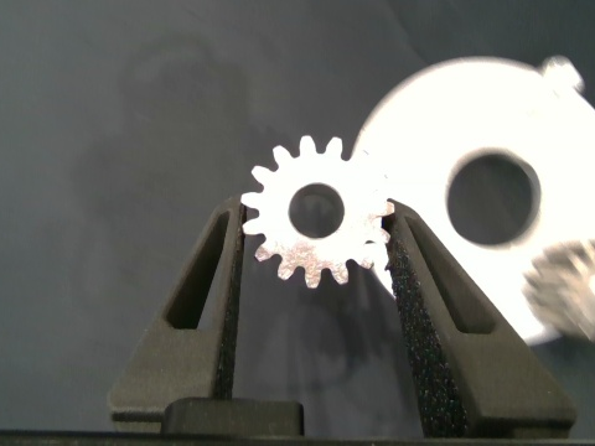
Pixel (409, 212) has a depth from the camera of 11.0 centimeters.
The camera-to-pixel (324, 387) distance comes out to 19.5 centimeters.
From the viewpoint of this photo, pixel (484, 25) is 21.6 centimeters away.
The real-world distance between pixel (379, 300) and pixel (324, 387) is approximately 5.0 centimeters.
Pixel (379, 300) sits 20.0 centimeters from the camera.
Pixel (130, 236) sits 19.6 centimeters from the camera.
